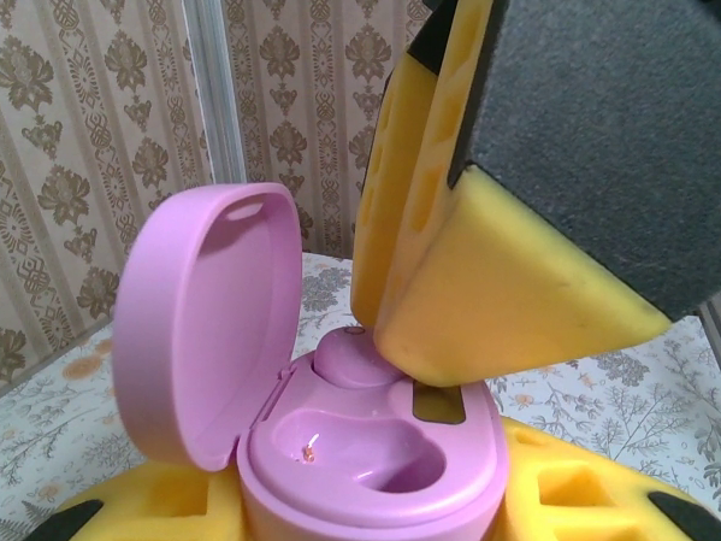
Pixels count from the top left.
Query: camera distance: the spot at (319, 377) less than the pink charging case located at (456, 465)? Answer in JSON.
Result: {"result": false}
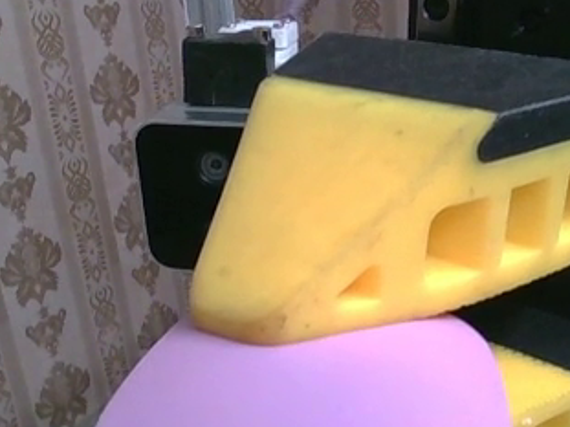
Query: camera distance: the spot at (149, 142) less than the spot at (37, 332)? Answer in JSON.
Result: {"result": true}
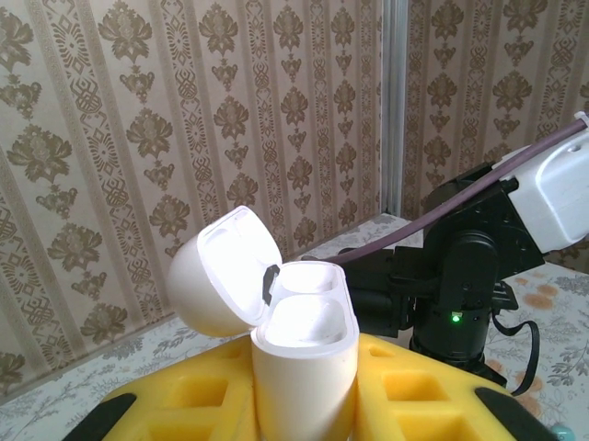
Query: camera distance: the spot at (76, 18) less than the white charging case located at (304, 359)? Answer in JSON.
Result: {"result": false}
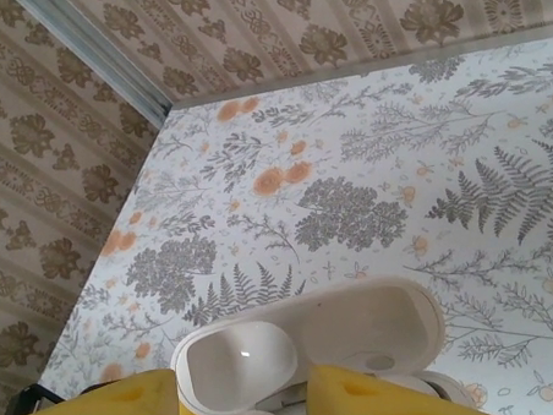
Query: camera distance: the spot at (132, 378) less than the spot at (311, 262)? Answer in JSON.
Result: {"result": true}
